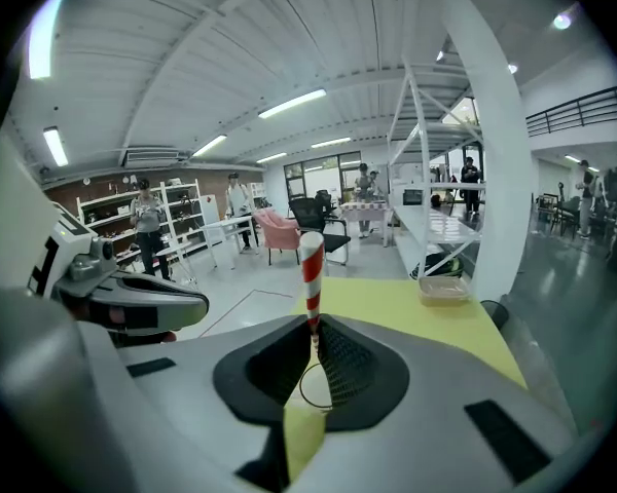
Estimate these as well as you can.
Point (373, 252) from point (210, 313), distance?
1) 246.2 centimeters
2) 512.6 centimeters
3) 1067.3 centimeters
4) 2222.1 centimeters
1
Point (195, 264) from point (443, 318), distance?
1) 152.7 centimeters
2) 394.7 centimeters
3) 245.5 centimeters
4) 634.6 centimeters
2
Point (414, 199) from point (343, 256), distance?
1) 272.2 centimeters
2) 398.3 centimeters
2
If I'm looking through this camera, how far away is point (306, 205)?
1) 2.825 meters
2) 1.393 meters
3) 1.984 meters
3
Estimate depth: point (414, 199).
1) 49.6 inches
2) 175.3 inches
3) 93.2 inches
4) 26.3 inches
2
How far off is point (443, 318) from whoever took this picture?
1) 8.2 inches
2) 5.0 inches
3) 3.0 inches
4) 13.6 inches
4
